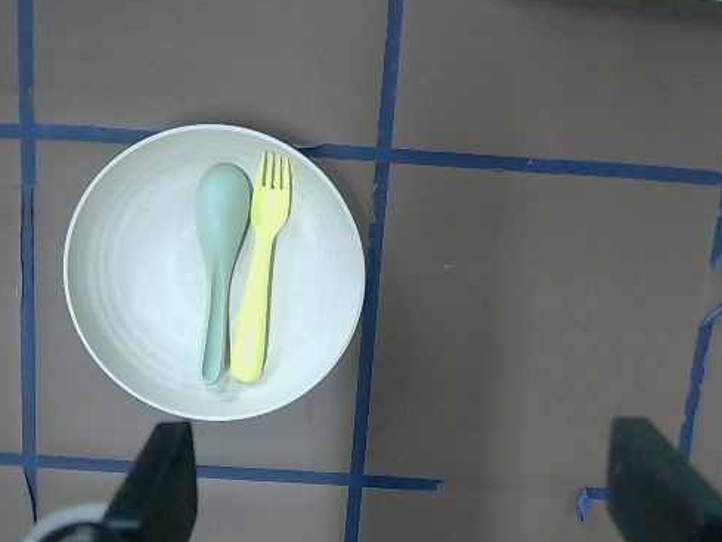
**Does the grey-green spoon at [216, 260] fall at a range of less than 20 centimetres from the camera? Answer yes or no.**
No.

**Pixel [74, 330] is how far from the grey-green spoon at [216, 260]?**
11.7 centimetres

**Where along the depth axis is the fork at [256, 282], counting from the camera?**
Estimated at 46.8 centimetres.

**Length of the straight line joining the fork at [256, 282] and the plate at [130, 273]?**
Close to 8.8 centimetres.

